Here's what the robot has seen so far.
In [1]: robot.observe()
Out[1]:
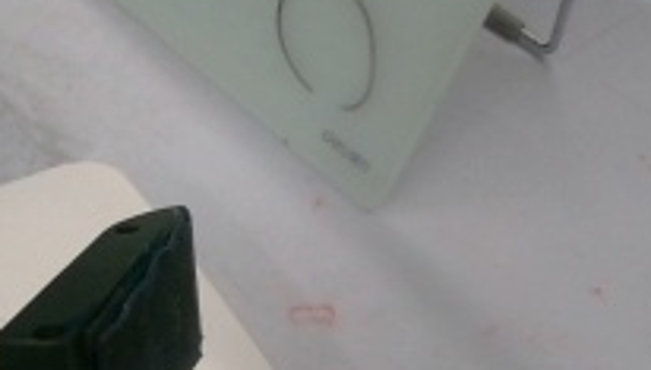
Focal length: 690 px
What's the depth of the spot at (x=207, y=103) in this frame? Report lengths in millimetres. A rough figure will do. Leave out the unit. 273
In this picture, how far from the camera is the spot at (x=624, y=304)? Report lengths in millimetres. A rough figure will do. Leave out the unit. 234
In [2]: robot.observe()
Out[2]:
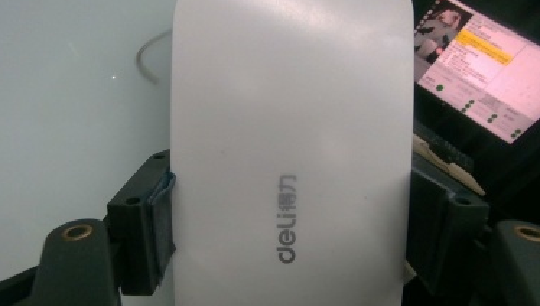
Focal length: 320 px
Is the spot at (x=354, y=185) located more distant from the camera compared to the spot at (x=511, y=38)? No.
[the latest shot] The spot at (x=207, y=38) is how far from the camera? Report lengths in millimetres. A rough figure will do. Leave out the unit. 82
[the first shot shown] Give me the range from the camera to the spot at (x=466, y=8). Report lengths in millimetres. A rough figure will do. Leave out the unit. 211
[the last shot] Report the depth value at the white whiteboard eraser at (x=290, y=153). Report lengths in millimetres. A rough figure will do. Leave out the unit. 84
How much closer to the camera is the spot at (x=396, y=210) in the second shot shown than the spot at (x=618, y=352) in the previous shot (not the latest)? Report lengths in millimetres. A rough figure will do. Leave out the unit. 134
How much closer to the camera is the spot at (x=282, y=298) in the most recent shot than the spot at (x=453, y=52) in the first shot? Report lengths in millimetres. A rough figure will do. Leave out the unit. 129
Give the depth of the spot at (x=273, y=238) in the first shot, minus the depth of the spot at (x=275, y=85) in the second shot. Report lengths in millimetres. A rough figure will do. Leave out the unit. 150
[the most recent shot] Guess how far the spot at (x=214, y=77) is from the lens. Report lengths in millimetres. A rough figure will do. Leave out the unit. 83
